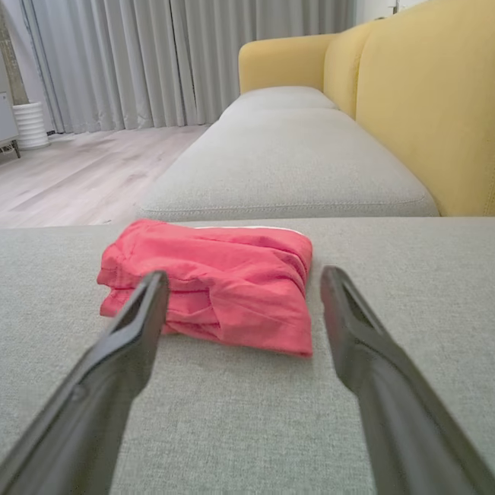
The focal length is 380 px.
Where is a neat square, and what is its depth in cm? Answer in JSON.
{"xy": [216, 290], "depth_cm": 24.3}
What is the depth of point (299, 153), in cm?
81.0
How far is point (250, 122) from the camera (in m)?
1.228
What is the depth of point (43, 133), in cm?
317.9
